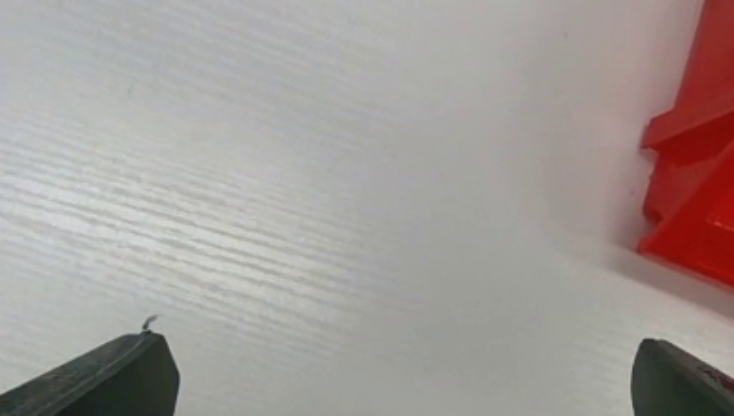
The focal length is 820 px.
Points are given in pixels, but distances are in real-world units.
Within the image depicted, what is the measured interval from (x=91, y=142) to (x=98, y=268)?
0.04 m

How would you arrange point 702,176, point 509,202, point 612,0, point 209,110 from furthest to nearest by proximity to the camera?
point 612,0 → point 509,202 → point 209,110 → point 702,176

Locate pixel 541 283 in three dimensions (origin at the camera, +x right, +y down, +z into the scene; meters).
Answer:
(0.070, 0.030, 0.320)

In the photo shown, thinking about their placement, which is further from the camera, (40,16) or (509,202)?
(509,202)

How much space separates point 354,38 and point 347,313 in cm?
10.5

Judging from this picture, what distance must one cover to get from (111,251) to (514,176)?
154 millimetres

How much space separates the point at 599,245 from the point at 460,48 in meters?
0.10

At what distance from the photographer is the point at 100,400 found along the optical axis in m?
0.12

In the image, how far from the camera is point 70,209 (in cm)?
28.3

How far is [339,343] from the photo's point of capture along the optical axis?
0.30 metres

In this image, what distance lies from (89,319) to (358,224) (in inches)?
3.90

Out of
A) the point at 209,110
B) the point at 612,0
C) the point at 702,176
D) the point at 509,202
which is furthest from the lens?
the point at 612,0

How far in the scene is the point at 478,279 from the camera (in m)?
0.31

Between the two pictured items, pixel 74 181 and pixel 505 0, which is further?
pixel 505 0

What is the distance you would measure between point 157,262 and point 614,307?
0.18 metres

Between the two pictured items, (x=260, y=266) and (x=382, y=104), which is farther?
(x=382, y=104)

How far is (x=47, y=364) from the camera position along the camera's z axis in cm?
27.4

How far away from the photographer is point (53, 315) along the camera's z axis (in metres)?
0.28

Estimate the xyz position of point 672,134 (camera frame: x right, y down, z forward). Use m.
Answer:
(0.120, -0.029, 0.315)

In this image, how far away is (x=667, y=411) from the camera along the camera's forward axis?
121mm

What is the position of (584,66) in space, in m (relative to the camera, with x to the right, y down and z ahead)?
(0.091, -0.059, 0.341)

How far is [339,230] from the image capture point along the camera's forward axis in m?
0.30

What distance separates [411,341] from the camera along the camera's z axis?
30.4cm
